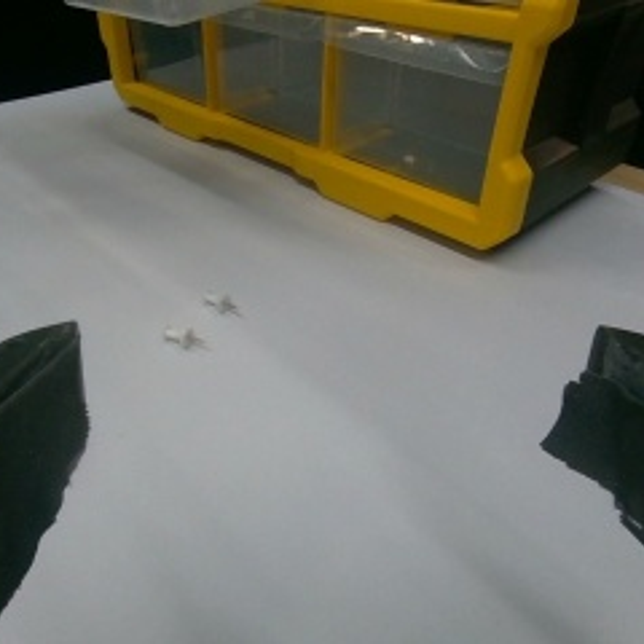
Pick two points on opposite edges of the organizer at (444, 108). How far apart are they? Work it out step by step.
Actual span ≈ 33.8 cm
Opposite edges: (165, 124), (634, 124)
Span in pixels = 634 − 165 = 469 px
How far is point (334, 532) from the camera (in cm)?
18.7
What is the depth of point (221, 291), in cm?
30.0
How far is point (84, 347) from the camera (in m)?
0.267
